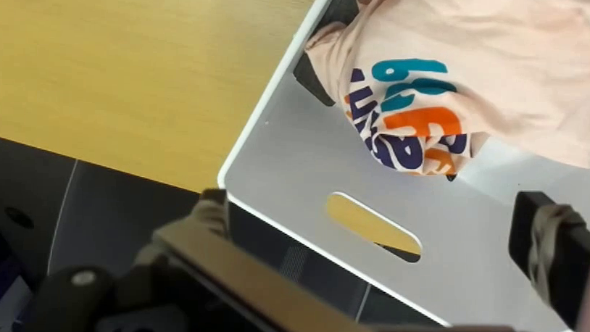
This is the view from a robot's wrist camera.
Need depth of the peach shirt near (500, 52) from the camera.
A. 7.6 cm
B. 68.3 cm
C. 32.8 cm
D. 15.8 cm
C
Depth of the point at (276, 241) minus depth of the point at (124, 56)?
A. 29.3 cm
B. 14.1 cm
B
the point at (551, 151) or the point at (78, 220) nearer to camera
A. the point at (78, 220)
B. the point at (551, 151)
B
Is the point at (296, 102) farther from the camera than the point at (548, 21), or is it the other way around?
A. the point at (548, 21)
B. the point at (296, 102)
B
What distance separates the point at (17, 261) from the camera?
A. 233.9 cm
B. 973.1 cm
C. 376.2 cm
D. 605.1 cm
C
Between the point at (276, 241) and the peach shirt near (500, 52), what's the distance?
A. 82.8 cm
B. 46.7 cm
B
